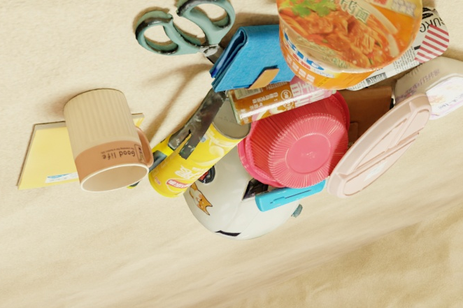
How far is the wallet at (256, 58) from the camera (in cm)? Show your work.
Edges: (210, 73), (293, 73)
Physical size across the view ≈ 10.4 cm
Size in the image = 293 − 210 = 83 px
Focal length ≈ 640 px
Distance from the camera = focal length × physical size / size in the image = 640 × 10.4 / 83 = 80.2 cm
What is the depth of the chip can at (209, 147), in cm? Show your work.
Edges: (157, 193), (236, 118)
Physical size across the view ≈ 16.8 cm
Size in the image = √((236 − 157)² + (193 − 118)²) = 109 px
Distance from the camera = focal length × physical size / size in the image = 640 × 16.8 / 109 = 98.6 cm
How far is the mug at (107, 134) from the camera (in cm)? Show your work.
Edges: (95, 89), (120, 188)
Physical size across the view ≈ 13.0 cm
Size in the image = √((120 − 95)² + (188 − 89)²) = 102 px
Distance from the camera = focal length × physical size / size in the image = 640 × 13.0 / 102 = 81.6 cm
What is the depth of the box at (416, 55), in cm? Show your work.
Edges: (433, 8), (357, 90)
Physical size across the view ≈ 15.4 cm
Size in the image = √((433 − 357)² + (90 − 8)²) = 112 px
Distance from the camera = focal length × physical size / size in the image = 640 × 15.4 / 112 = 88.0 cm
